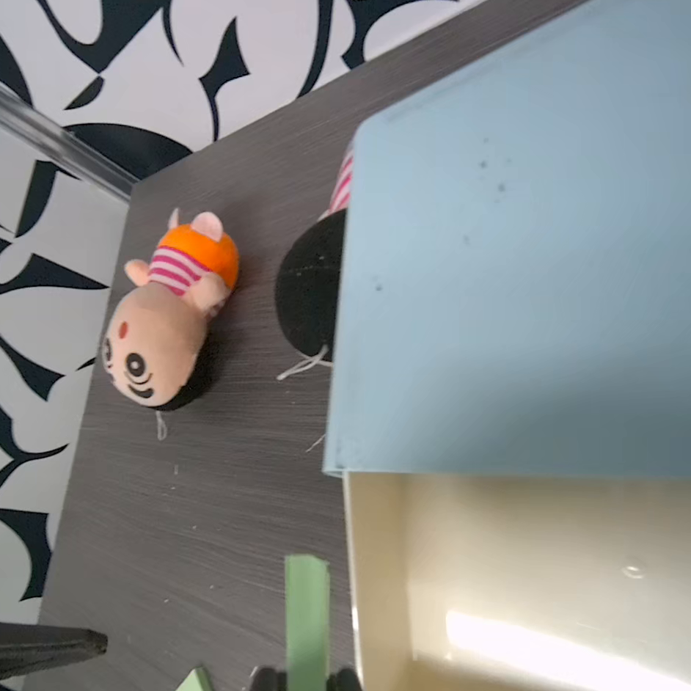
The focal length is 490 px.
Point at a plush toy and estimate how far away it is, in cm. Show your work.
Position in the image: (153, 339)
Endpoints: (144, 404), (194, 218)
Apparent span = √((194 - 144)² + (404 - 218)²) = 193 px
True span ≈ 17.7 cm
Distance from the camera = focal length × true span / apparent span = 490 × 17.7 / 193 = 44.9 cm
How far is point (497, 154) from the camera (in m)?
0.154
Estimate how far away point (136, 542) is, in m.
0.549
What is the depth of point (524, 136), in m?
0.149
